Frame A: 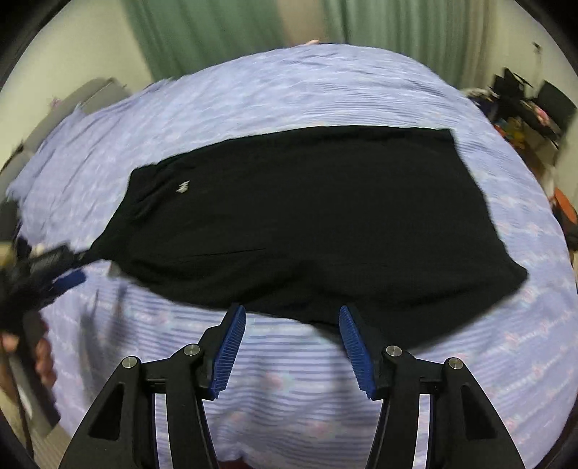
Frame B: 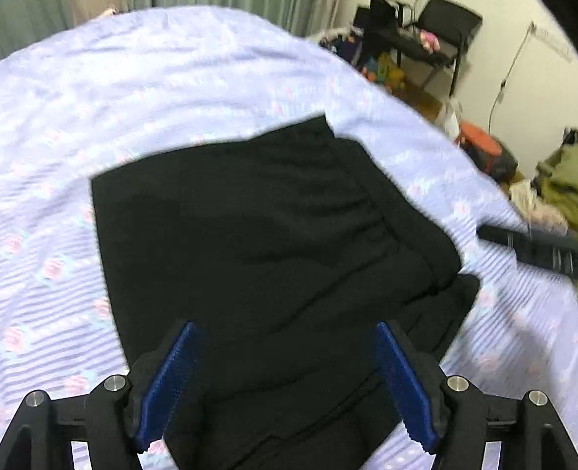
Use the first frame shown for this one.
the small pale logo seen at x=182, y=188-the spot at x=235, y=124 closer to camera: small pale logo seen at x=182, y=188
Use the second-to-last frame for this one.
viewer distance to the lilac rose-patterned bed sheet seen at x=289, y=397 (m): 0.16
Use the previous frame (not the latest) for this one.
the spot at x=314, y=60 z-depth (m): 0.59
